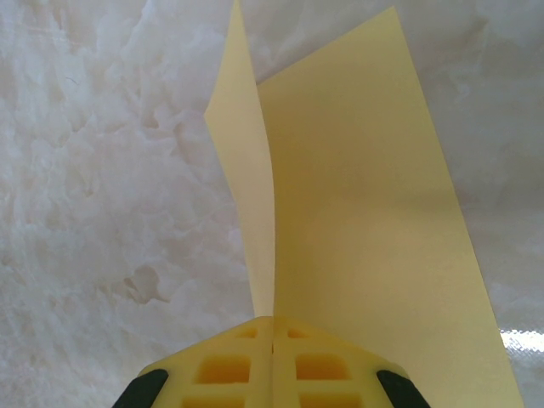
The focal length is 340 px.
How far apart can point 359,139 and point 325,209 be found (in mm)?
32

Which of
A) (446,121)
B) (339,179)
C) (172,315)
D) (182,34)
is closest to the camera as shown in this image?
(446,121)

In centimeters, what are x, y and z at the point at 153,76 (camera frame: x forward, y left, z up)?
(17.8, 6.4, 7.0)

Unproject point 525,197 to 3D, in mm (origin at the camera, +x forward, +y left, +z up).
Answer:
(108, -83, 3)

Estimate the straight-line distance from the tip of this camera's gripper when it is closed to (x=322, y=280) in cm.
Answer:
5.9

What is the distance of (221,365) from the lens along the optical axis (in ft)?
0.233

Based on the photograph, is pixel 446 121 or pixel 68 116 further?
pixel 68 116

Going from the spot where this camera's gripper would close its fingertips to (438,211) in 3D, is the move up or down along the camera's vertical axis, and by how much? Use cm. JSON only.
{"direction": "up", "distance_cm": 3.4}

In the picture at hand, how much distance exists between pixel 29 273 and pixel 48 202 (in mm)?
99

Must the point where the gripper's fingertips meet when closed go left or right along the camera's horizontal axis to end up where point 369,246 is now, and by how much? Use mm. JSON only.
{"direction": "right", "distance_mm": 39}

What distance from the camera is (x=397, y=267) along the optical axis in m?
0.131

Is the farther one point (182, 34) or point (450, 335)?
point (182, 34)

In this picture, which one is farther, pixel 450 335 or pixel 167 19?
pixel 167 19

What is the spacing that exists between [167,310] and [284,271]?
0.102m

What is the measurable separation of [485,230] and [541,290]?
0.026 meters

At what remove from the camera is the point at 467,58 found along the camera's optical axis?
0.108 m

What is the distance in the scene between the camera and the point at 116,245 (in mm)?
231

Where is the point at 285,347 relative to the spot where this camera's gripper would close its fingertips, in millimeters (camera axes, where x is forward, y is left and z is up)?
(-21, -2, 5)

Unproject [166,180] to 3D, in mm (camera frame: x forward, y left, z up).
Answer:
(191, 61, 16)

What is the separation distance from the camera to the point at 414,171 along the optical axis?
0.122 metres

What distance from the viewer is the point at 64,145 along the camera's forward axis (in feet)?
0.780

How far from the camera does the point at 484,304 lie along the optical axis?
120 millimetres

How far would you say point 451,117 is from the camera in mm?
114

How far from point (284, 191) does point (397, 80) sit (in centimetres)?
6.3

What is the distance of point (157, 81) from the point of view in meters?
0.177

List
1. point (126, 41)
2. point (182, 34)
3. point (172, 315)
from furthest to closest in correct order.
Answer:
point (172, 315)
point (126, 41)
point (182, 34)

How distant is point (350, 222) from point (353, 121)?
40 mm
